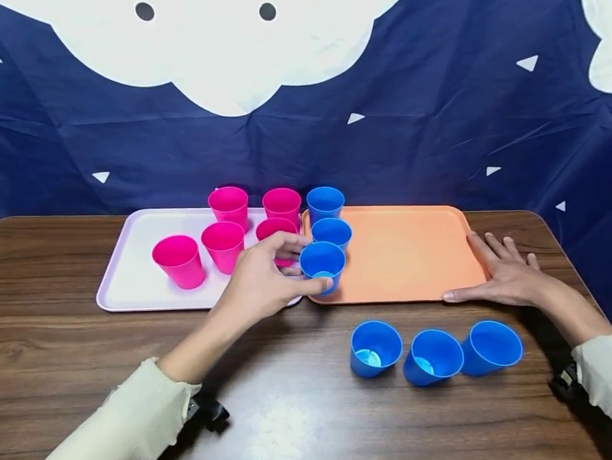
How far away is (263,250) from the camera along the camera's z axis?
1.390 feet

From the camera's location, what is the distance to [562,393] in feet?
1.44

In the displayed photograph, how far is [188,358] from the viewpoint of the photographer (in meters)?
0.36

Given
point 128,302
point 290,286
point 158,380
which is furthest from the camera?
point 128,302

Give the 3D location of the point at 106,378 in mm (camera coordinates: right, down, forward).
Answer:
(-253, 208, 458)

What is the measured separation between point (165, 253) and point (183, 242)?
29 mm

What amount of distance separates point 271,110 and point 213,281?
29.7 centimetres

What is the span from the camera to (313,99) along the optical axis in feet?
1.62

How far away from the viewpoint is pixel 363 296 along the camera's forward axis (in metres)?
0.55

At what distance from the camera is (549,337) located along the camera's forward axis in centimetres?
53.0

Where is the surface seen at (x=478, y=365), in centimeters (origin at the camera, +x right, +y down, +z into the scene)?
(23.1, 20.0, 46.3)

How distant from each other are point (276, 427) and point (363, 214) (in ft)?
1.37

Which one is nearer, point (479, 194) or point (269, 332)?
point (269, 332)

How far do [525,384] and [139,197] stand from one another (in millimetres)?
675

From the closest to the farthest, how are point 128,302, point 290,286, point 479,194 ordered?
point 290,286 < point 128,302 < point 479,194

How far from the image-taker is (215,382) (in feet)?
1.52

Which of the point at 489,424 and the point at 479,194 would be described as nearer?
the point at 489,424

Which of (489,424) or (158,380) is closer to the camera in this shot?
(158,380)

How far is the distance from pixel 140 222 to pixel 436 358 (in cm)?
53.7

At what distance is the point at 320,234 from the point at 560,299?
13.09 inches

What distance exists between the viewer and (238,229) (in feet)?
1.76

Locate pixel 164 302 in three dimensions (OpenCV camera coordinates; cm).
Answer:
(-21.4, 12.2, 54.7)

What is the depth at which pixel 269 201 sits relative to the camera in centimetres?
57.5
